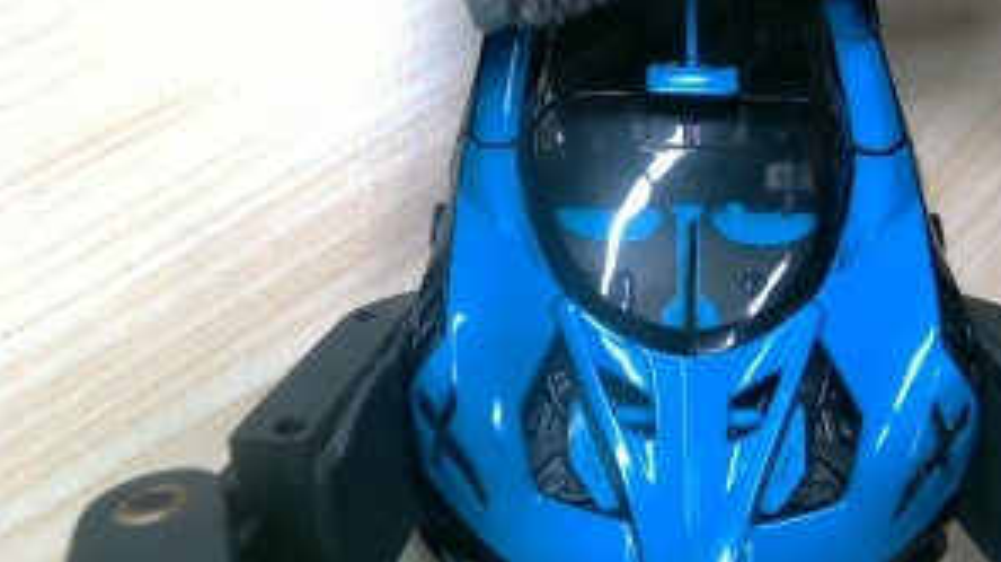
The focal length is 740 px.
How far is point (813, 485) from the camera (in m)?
0.073
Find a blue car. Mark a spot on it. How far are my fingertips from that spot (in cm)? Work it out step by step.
Where the fingertips would meet: at (668, 343), depth: about 11.4 cm
Blue car: at (698, 404), depth: about 7.4 cm
Ahead = object depth - fingertip depth = 7.4 - 11.4 = -4.0 cm
Right of the fingertips: about 0.0 cm
Down from the fingertips: about 0.4 cm
Total distance = sqrt(ahead^2 + right^2 + down^2) = sqrt((-4.0)^2 + 0.0^2 + 0.4^2) = 4.0 cm
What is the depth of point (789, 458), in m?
0.073
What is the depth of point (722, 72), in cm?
8.4
